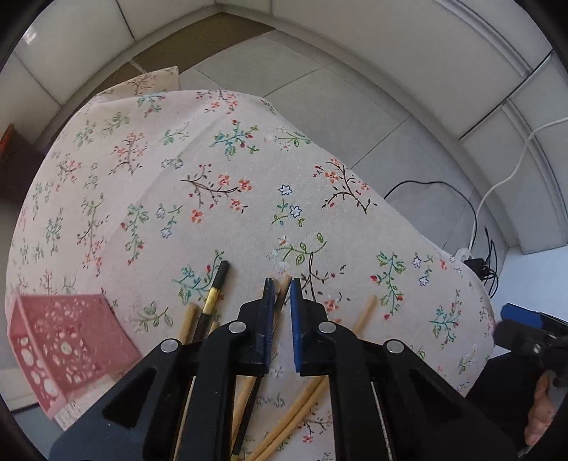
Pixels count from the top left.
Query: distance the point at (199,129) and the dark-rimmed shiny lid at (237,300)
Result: Not in frame
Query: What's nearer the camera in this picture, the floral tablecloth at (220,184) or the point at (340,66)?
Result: The floral tablecloth at (220,184)
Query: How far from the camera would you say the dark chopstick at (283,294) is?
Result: About 15.6 centimeters
